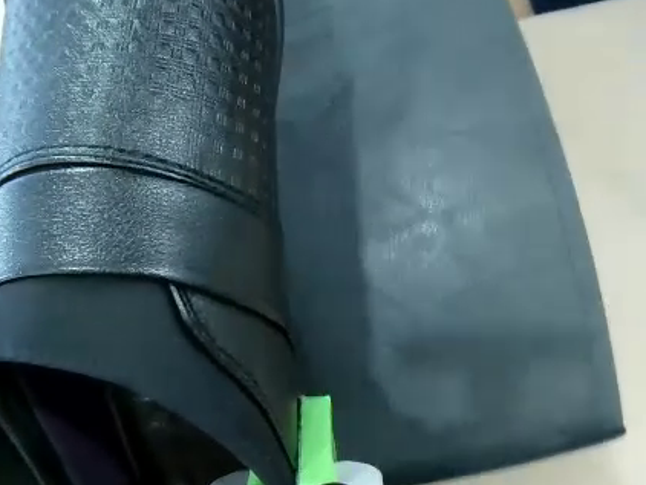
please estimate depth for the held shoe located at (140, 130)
0.103 m
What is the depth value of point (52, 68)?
0.104 m
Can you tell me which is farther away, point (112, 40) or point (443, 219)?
Point (443, 219)
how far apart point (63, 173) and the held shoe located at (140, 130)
0.017 m
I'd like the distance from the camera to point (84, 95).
0.102 m
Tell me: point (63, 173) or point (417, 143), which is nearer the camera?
Point (63, 173)
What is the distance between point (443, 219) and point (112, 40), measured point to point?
0.153 m
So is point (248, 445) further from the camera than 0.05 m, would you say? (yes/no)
Yes
